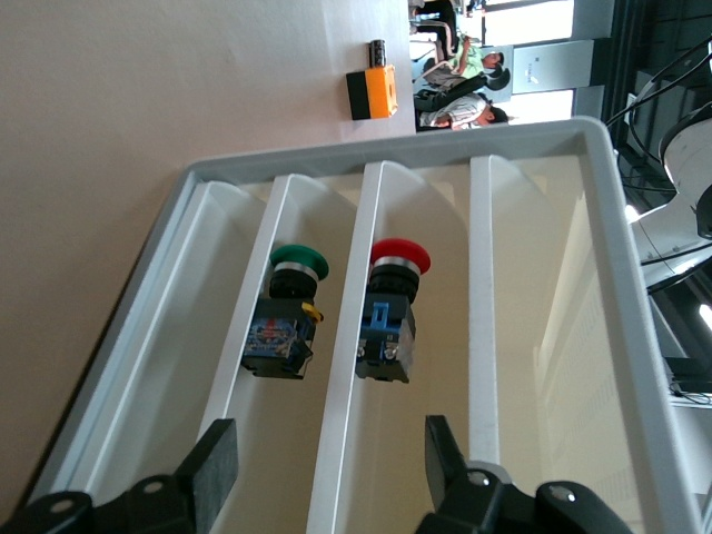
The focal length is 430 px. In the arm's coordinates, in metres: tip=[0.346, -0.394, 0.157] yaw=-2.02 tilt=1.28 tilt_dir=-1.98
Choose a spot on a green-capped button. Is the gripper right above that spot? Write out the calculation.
Green-capped button: at (289, 312)
Going straight down, the gripper lands at: (22, 398)
Gap right in the picture ≈ 0.072 m
Gap up in the picture ≈ 0.036 m
Picture right, in the arm's axes = (cos(yaw), sin(yaw)) = (cos(-2.02), sin(-2.02)) = (-0.434, -0.901)
Picture up, in the arm's axes = (-sin(yaw), cos(yaw)) = (0.901, -0.434)
Move = gap right * picture right + gap up * picture up = 0.072 * (-0.434, -0.901) + 0.036 * (0.901, -0.434) = (0.001, -0.080) m
New position = tip + move = (0.346, -0.394) + (0.001, -0.080) = (0.347, -0.474) m
Distance to move = sqrt(0.001^2 + (-0.080)^2) = 0.080 m
Lined up (within 0.02 m)? 0.080 >= 0.02, so no
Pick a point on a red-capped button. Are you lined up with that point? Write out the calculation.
Red-capped button: at (393, 306)
Going straight down, the gripper lands at: (22, 398)
Gap right in the picture ≈ 0.080 m
Gap up in the picture ≈ 0.040 m
Picture right, in the arm's axes = (cos(yaw), sin(yaw)) = (cos(-2.02), sin(-2.02)) = (-0.434, -0.901)
Picture up, in the arm's axes = (-sin(yaw), cos(yaw)) = (0.901, -0.434)
Move = gap right * picture right + gap up * picture up = 0.080 * (-0.434, -0.901) + 0.040 * (0.901, -0.434) = (0.001, -0.089) m
New position = tip + move = (0.346, -0.394) + (0.001, -0.089) = (0.347, -0.483) m
Distance to move = sqrt(0.001^2 + (-0.089)^2) = 0.089 m
Lined up (within 0.02 m)? 0.089 >= 0.02, so no
